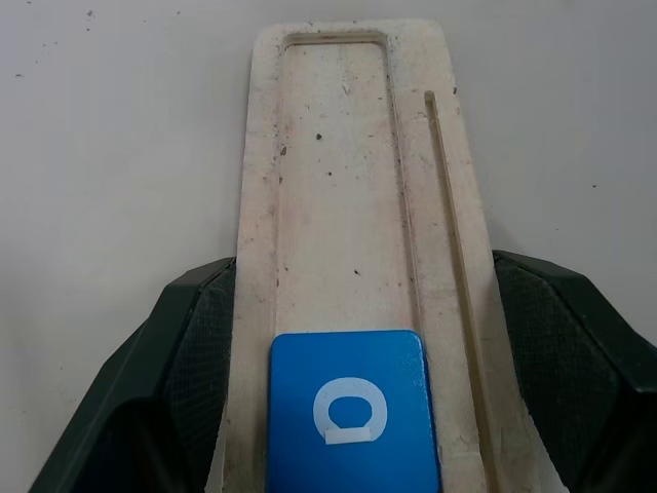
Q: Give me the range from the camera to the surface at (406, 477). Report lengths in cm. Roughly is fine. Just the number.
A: 8
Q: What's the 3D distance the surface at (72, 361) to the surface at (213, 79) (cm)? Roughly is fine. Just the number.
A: 9
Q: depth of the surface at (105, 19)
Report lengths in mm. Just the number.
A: 134
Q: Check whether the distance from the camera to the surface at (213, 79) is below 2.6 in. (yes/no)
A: No.
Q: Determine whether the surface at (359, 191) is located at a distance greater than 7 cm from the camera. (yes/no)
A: Yes.
